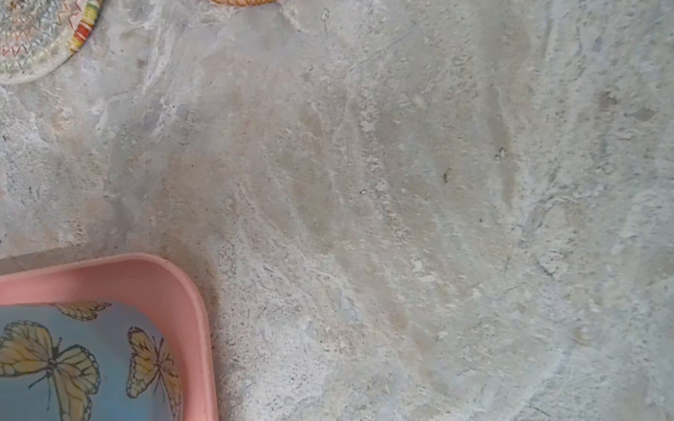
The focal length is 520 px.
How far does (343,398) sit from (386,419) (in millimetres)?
19

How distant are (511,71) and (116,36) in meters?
0.192

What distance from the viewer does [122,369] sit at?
0.618ft

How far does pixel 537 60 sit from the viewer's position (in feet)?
0.720

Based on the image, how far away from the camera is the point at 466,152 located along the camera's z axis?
221 millimetres

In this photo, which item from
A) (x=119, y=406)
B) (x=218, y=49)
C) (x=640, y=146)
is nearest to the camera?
(x=119, y=406)

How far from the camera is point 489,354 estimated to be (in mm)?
213

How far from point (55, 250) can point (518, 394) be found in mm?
221

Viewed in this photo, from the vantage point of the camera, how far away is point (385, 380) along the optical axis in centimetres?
21.9

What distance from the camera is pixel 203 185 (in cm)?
24.2

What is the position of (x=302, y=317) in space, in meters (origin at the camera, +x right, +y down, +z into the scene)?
(-0.017, 0.043, 0.228)

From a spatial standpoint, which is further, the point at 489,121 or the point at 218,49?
the point at 218,49

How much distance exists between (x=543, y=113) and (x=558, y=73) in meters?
0.016

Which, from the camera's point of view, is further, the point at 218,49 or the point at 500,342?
the point at 218,49

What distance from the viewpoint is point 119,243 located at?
247 millimetres

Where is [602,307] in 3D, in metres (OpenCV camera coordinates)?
(0.096, 0.033, 0.208)

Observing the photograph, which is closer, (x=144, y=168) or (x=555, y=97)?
(x=555, y=97)

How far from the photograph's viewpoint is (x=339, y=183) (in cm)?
23.0

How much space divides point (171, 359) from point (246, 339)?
34mm

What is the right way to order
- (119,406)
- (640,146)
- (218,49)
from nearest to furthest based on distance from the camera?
1. (119,406)
2. (640,146)
3. (218,49)

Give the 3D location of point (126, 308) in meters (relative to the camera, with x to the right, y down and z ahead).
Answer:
(-0.094, 0.041, 0.224)

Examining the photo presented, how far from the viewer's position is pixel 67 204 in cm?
25.5

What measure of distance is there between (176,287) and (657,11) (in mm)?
220
